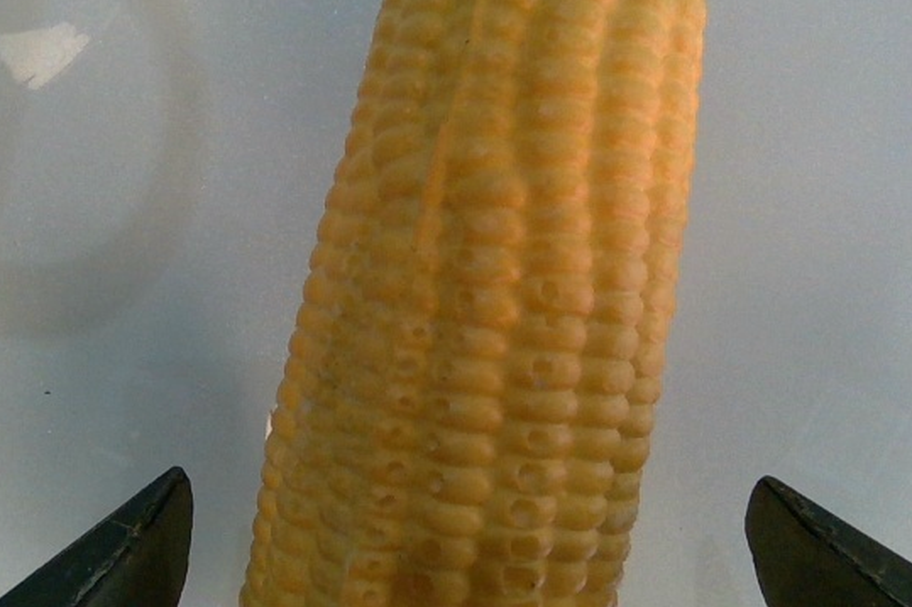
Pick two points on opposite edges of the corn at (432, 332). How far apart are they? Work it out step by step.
Actual size ≈ 4.4 cm
Opposite edges: (300, 309), (660, 372)
Size in the image = sqrt((660 - 300)^2 + (372 - 309)^2) = 365 px
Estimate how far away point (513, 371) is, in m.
0.07
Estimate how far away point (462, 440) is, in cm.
7.1
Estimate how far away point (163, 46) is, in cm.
11.9
